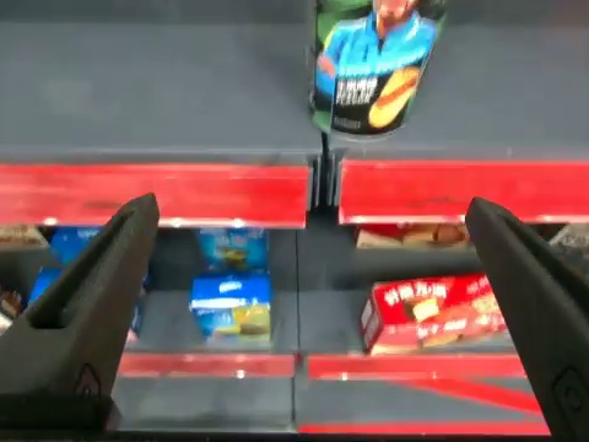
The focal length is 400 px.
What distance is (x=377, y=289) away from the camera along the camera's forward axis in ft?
1.733

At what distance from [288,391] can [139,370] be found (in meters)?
0.337

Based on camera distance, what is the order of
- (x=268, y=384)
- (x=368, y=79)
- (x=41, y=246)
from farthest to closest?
(x=268, y=384), (x=41, y=246), (x=368, y=79)

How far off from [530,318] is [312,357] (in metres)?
0.513

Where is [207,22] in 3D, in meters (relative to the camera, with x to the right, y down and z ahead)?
(-0.069, -0.159, 0.318)

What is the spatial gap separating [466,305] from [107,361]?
20.05 inches

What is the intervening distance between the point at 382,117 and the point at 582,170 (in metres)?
0.133

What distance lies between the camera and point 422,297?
0.520m

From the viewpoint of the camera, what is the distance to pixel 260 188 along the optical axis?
0.827 feet

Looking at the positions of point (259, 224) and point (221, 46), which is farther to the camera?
point (221, 46)

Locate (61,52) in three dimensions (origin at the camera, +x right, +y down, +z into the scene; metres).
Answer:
(-0.172, -0.125, 0.291)

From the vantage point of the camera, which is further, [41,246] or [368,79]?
[41,246]

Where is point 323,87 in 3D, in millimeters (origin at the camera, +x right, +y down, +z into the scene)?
(17, -78, 235)

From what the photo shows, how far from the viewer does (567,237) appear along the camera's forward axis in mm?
614

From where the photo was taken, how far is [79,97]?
26.4 cm

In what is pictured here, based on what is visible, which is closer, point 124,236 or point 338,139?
point 124,236

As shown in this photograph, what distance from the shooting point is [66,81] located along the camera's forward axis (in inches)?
10.75

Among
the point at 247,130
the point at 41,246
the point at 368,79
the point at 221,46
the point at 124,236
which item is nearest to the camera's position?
the point at 124,236

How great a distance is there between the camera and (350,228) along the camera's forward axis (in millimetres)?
683

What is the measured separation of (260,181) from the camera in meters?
0.249

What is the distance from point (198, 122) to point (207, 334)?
0.356 meters

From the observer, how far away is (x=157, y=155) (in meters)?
0.241
